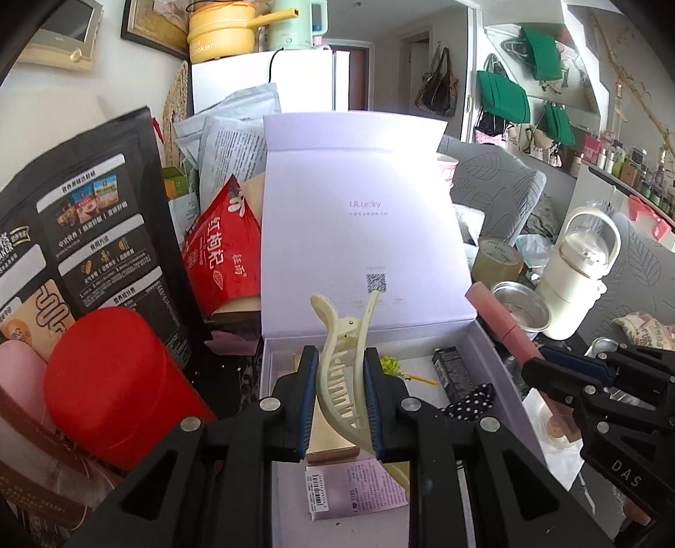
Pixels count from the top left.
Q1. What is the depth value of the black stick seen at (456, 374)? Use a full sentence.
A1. The black stick seen at (456, 374) appears at a camera distance of 23.8 cm.

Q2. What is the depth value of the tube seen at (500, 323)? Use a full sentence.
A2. The tube seen at (500, 323) appears at a camera distance of 14.0 cm.

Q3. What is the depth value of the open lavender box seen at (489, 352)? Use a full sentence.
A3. The open lavender box seen at (489, 352) appears at a camera distance of 22.5 cm.

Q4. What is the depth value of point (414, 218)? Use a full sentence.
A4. Point (414, 218) appears at a camera distance of 28.2 cm.

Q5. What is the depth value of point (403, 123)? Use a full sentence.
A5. Point (403, 123) appears at a camera distance of 27.7 cm.

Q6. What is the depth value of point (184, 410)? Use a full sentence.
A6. Point (184, 410) appears at a camera distance of 13.4 cm.

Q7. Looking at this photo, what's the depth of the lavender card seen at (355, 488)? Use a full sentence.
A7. Measured from the camera, the lavender card seen at (355, 488) is 15.4 cm away.

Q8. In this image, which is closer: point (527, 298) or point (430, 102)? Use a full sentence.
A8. Between point (527, 298) and point (430, 102), the lens is nearest to point (527, 298).

